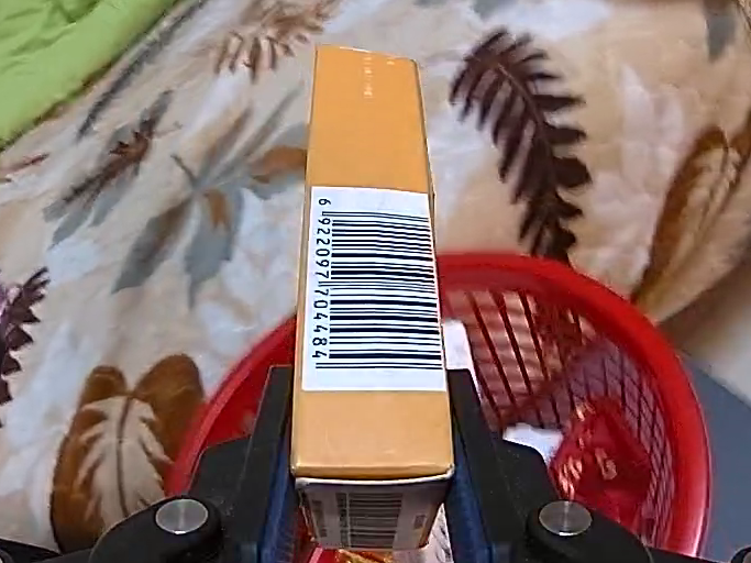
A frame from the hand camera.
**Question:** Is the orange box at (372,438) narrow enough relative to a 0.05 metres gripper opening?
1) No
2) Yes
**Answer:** 2

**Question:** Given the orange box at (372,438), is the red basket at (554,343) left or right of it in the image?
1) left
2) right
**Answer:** 2

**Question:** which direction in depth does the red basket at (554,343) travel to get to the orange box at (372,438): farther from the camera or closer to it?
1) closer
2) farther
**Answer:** 1

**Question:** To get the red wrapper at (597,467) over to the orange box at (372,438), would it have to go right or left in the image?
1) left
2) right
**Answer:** 1

